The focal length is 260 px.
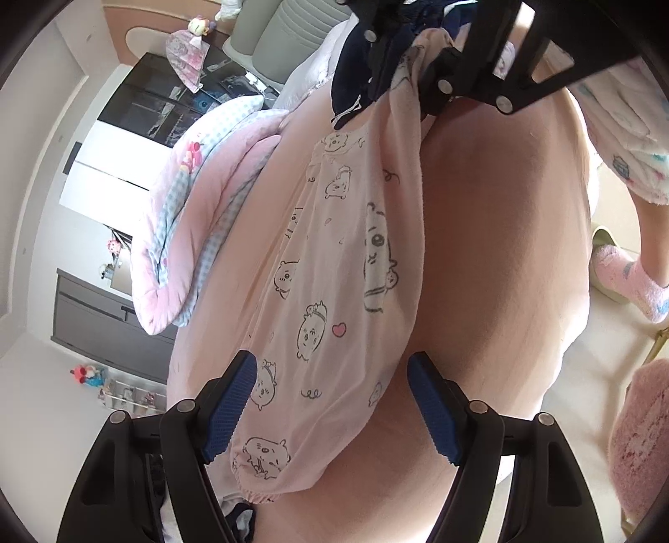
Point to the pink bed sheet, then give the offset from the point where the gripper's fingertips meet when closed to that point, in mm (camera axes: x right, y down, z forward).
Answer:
(502, 250), offset (78, -51, -32)

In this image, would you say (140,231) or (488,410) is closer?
(488,410)

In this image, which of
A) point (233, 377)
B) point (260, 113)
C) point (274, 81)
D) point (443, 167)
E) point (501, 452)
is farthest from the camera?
point (274, 81)

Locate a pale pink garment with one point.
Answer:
(335, 259)

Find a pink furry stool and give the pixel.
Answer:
(644, 439)

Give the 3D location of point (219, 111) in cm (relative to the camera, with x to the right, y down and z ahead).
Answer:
(-29.6, -46.0, 52.0)

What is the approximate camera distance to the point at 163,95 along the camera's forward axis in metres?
1.107

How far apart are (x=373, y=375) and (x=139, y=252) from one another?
0.807 meters

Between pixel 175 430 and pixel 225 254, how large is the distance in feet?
2.335

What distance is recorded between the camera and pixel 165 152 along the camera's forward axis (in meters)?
1.327

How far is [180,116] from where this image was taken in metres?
1.222

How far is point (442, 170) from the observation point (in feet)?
0.465

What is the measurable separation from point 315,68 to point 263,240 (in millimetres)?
645

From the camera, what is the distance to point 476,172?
119 mm

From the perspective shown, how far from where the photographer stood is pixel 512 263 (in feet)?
0.305

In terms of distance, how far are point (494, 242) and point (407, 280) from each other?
0.047m

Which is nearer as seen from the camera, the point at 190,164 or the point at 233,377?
the point at 233,377

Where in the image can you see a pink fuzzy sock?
[627, 275]

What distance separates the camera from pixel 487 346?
9.3 cm

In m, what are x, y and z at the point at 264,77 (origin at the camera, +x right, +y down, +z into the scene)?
(-0.334, -1.033, 0.940)

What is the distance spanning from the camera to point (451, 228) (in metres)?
0.124
